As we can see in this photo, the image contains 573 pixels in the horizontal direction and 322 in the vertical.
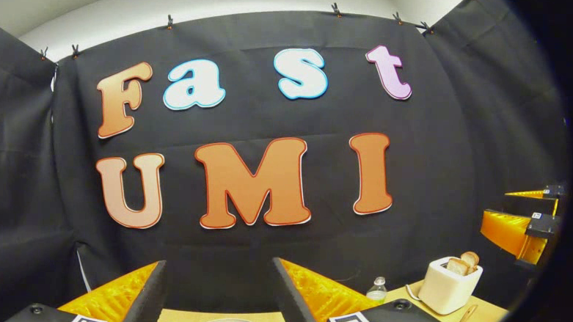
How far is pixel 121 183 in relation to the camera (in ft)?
2.344

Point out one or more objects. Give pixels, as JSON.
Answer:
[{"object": "white toaster", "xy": [449, 284]}]

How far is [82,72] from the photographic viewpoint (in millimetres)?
736

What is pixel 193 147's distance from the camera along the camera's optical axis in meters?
0.740

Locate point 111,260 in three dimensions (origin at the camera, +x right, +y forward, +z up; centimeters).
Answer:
(-73.6, 73.2, -52.0)

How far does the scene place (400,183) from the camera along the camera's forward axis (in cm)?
76.4

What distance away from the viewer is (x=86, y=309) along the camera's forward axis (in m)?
0.053

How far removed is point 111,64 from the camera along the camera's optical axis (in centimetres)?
76.0

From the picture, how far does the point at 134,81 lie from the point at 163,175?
470 millimetres

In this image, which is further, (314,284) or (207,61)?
(207,61)

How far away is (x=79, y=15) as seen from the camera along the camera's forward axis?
76.8cm

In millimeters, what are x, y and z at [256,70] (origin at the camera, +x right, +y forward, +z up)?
(-92, 795, 372)

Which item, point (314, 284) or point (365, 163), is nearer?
point (314, 284)

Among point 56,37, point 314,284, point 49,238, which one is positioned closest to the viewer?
point 314,284

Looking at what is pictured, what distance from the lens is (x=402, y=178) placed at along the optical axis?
0.766 meters

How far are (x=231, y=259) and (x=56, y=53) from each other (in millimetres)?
1538

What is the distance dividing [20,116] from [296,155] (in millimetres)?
1111

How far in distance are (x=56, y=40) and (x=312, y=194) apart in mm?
1682
